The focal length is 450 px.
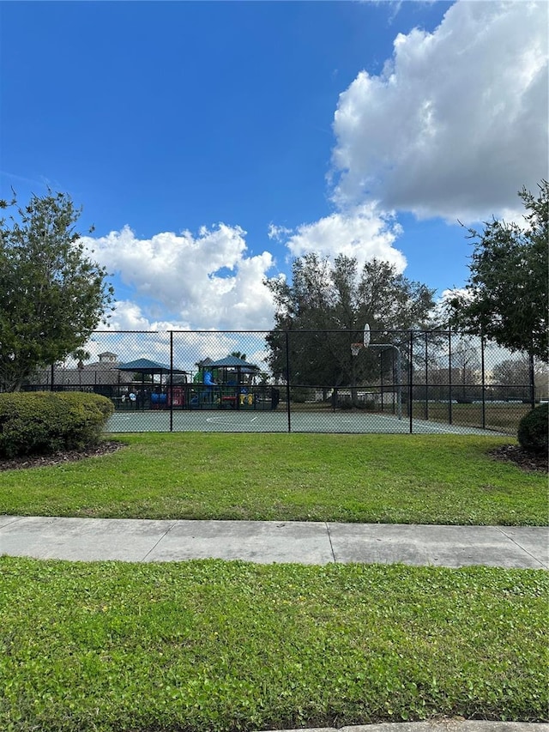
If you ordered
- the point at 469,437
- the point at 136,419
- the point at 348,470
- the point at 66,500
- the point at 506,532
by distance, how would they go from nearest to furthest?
the point at 506,532
the point at 66,500
the point at 348,470
the point at 469,437
the point at 136,419

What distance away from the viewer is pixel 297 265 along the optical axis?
1218 inches

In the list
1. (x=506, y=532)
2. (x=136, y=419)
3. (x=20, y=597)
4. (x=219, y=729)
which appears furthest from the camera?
(x=136, y=419)

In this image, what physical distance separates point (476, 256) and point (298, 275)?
23.3 metres

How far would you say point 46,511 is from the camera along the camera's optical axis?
5184 mm

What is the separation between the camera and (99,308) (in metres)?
9.76

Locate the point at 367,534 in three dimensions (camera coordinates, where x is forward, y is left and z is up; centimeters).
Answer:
(441, -91, -164)

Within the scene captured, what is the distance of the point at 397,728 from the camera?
1.96 metres

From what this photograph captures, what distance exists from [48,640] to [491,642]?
2.46 m

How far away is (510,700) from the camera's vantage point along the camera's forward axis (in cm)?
211

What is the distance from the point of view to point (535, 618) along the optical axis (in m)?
2.77

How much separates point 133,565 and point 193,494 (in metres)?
2.13

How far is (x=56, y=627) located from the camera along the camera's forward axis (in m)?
2.64

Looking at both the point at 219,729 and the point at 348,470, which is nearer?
the point at 219,729

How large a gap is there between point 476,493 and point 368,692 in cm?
431

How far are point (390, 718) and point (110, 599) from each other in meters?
1.86

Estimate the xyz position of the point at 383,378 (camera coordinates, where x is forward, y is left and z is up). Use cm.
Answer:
(2300, -555, -61)

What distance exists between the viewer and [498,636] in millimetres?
2576

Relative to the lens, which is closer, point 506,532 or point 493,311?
point 506,532

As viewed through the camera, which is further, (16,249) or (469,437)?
(469,437)

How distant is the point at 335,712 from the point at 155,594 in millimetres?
1475

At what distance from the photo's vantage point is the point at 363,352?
26875 mm

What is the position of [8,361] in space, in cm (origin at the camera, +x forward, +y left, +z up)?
(897, 527, 8)
